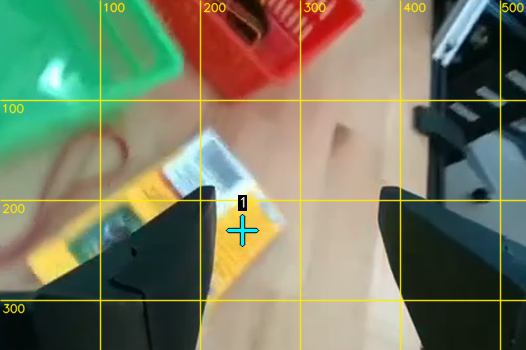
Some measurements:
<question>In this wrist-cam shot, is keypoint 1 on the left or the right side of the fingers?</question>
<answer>left</answer>
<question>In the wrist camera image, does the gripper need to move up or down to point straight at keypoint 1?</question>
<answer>down</answer>
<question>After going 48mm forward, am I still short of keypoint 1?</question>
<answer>yes</answer>
